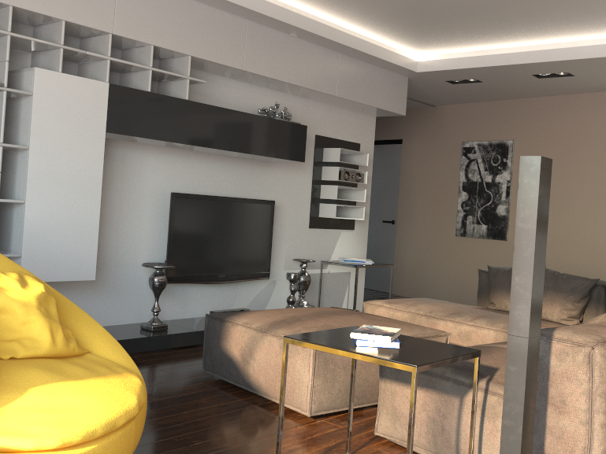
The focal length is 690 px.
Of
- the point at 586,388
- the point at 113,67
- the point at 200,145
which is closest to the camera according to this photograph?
the point at 586,388

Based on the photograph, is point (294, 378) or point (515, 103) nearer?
point (294, 378)

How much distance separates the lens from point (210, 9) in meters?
5.14

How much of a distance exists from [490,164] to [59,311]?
607 centimetres

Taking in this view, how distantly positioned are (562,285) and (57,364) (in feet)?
10.8

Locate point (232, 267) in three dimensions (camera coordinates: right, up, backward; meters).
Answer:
(-0.58, -0.34, -5.82)

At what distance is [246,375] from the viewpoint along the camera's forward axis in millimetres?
3848

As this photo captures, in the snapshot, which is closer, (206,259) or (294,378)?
(294,378)

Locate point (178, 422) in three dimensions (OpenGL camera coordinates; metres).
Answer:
(-0.59, -0.92, -3.36)

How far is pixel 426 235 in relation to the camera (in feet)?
28.9

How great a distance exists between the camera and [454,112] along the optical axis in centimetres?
853

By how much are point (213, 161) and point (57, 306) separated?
122 inches

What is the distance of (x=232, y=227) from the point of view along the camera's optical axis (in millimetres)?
5784

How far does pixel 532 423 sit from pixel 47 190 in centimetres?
323

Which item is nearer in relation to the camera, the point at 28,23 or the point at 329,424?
the point at 329,424

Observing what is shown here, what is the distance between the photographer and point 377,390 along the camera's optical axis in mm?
3697

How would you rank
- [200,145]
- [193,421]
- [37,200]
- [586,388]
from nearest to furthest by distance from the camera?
1. [586,388]
2. [193,421]
3. [37,200]
4. [200,145]

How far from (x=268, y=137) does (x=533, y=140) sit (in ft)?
11.4

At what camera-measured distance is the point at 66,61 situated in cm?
475

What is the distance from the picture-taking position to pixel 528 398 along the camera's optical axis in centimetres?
218

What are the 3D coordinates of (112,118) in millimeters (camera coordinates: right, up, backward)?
(-1235, 710, -4617)

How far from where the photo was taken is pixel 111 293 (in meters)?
5.15

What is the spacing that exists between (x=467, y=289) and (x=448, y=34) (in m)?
3.41
